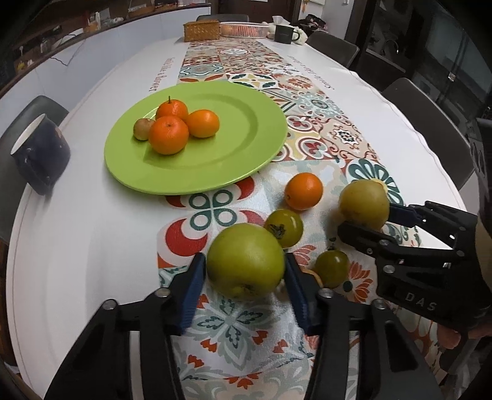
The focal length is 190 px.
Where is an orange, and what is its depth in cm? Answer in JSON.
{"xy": [304, 188], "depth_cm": 14.7}
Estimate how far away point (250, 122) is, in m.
0.21
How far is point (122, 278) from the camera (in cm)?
12.4
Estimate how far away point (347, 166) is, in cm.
20.1
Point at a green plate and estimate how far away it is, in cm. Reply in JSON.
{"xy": [251, 134], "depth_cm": 20.0}
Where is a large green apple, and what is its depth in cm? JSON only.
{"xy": [245, 257], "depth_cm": 9.7}
